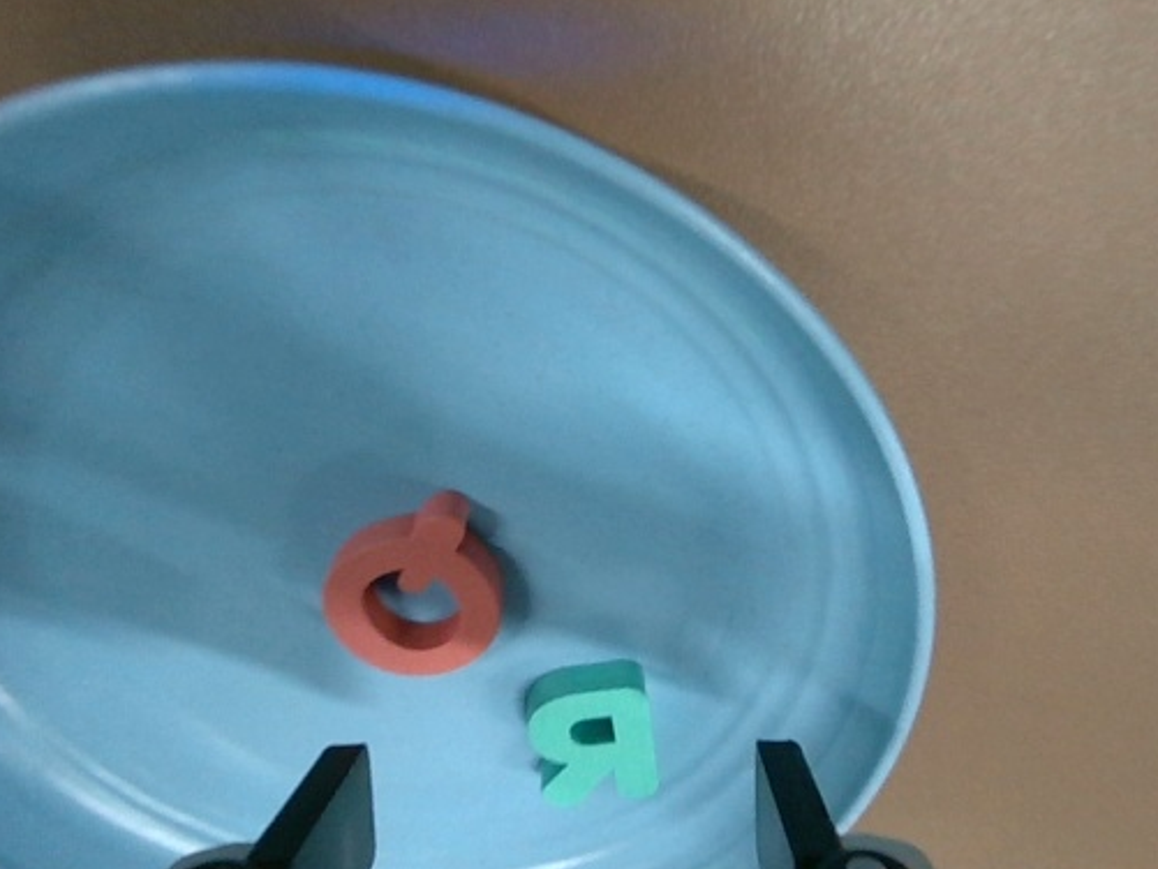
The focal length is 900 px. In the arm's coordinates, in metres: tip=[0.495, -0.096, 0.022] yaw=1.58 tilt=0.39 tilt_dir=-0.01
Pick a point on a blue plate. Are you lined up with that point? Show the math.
Blue plate: at (218, 310)
Going straight down, the gripper lands at: (567, 713)
Error right in the image: about -0.053 m
Error up in the image: about 0.082 m
Image right, in the arm's axes = (cos(yaw), sin(yaw)) = (cos(1.58), sin(1.58)) = (-0.009, 1.000)
Image up, in the arm's axes = (-sin(yaw), cos(yaw)) = (-1.000, -0.009)
Move = error right * image right + error up * image up = -0.053 * (-0.009, 1.000) + 0.082 * (-1.000, -0.009) = (-0.082, -0.054) m
New position = tip + move = (0.495, -0.096) + (-0.082, -0.054) = (0.413, -0.150) m
Distance to move = sqrt((-0.082)^2 + (-0.054)^2) = 0.098 m
Lined up (within 0.02 m)? 0.098 >= 0.02, so no
